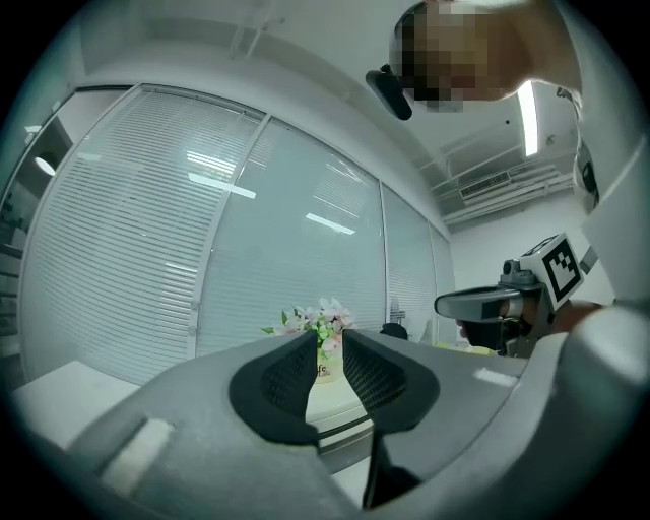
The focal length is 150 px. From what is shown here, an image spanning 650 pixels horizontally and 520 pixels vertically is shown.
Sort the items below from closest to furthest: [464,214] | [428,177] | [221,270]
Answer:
[221,270], [464,214], [428,177]

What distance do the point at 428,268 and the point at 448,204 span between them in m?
1.933

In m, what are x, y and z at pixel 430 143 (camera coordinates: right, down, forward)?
(1.554, -1.703, 1.720)

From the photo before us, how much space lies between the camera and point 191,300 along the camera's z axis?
0.455 m

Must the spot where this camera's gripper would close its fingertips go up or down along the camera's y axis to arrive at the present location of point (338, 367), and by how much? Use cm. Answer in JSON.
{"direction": "down", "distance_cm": 19.1}

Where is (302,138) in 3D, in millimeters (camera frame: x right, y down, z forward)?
(-175, -866, 948)

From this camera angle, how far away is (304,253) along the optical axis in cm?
76.8

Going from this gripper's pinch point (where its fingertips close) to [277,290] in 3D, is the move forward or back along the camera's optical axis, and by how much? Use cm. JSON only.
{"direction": "forward", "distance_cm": 54.5}

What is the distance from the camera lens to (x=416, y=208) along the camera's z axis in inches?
69.15

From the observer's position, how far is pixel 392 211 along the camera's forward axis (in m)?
1.377

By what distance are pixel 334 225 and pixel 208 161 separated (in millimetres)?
777

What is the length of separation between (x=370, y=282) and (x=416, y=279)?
727 mm

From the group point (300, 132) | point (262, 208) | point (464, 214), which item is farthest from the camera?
point (464, 214)

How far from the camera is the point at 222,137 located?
2.078 feet

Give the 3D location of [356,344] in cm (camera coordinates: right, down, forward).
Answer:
(2.0, 5.6, 8.9)

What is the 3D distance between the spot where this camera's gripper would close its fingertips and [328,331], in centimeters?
17.0

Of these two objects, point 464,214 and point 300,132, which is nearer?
point 300,132

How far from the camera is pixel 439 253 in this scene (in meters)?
1.962

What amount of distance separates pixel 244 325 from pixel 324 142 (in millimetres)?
1323

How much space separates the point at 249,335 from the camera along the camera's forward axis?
546 mm

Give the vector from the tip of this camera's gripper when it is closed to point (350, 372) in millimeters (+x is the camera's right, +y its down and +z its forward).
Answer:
(10, 29, -16)

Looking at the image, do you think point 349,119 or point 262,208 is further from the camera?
point 349,119

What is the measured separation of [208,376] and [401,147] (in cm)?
288.2

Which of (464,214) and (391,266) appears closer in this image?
(391,266)

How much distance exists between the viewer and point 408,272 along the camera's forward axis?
4.330ft

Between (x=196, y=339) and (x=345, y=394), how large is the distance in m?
0.562

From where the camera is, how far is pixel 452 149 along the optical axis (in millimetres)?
1672
